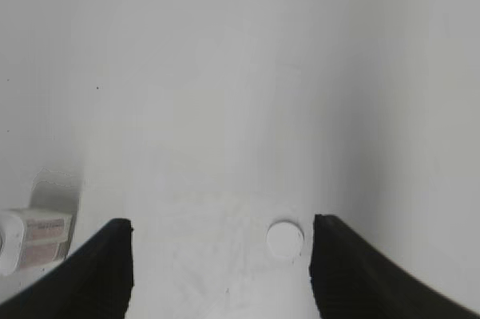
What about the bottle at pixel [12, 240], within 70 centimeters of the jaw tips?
yes
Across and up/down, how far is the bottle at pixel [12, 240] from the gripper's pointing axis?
left: 18.8 centimeters, then down: 13.9 centimeters
